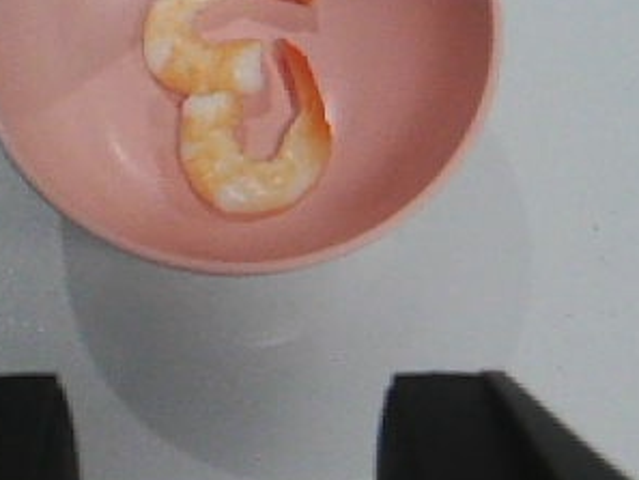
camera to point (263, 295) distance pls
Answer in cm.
Point (263, 295) sits about 30.9 centimetres away.
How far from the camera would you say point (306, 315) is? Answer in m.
Point (306, 315) sits about 0.310 metres away.
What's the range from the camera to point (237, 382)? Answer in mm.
That's 302 millimetres.
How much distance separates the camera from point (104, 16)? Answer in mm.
305 millimetres.
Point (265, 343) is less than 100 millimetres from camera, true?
no
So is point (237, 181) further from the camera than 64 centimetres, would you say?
no
